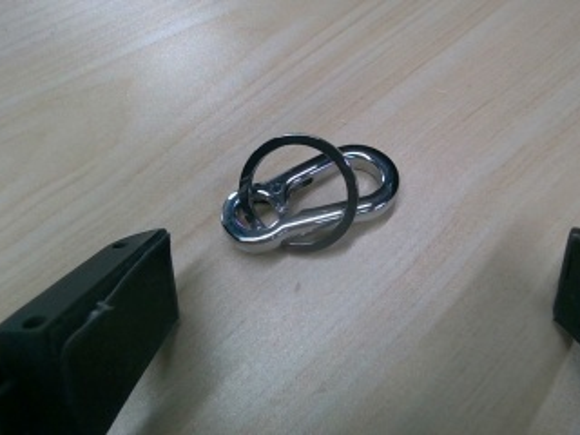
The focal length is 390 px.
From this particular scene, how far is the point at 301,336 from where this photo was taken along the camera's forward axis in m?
0.095

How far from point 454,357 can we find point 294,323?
0.039 m

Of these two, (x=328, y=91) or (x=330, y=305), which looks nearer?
(x=330, y=305)

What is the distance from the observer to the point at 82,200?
0.116 meters

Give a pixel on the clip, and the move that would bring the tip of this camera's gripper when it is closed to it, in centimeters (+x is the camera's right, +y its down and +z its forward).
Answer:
(368, 187), offset (0.3, -1.6, -0.1)

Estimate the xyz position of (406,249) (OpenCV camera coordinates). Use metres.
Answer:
(0.031, 0.008, 0.103)

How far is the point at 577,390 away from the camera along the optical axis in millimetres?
84

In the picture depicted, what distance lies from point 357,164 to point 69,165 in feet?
0.280

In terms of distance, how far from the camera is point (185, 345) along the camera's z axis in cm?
9.6

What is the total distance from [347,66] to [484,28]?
5.5 centimetres

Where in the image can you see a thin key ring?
[254,158]

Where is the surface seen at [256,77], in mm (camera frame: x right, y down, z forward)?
(-11, -47, 134)

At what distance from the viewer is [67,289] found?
0.065 m

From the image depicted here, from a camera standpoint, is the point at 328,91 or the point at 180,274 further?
the point at 328,91

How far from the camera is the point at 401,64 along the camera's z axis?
132 millimetres

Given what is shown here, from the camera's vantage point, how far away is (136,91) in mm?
134

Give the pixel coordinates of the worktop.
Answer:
(506, 118)

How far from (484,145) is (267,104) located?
6.9 centimetres

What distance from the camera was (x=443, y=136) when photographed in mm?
117
